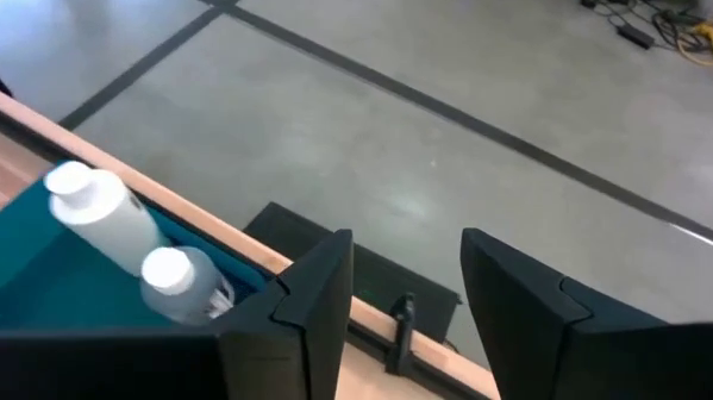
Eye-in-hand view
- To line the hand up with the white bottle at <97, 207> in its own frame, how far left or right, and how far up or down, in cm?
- left: 22.4 cm and down: 6.4 cm
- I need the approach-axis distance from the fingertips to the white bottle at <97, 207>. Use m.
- 0.169 m
